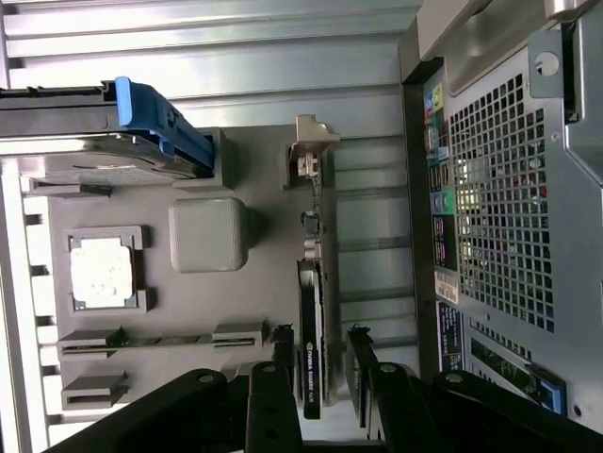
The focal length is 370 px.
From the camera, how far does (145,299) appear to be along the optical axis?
27.3 centimetres

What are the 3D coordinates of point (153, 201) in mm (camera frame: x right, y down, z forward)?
(-112, -22, 281)

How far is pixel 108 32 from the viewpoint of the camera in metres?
0.283

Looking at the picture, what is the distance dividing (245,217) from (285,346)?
59 millimetres

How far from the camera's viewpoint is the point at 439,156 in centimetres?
25.1

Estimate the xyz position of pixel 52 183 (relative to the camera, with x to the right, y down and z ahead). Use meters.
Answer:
(-0.161, -0.031, 0.239)

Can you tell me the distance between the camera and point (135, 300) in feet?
0.894

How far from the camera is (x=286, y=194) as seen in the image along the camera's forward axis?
284 mm

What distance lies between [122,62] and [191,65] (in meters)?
0.054

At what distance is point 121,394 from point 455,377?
0.869 ft

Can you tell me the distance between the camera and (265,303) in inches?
11.29

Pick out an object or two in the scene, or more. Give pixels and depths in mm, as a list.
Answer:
- gpu (313, 330): 211 mm

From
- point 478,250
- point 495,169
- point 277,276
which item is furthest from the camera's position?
point 277,276

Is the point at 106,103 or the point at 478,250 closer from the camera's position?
the point at 106,103

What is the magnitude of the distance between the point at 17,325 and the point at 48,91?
0.241 meters

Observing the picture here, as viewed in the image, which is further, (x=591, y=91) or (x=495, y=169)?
(x=495, y=169)

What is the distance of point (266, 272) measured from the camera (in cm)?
28.6

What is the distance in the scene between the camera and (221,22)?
28.2cm
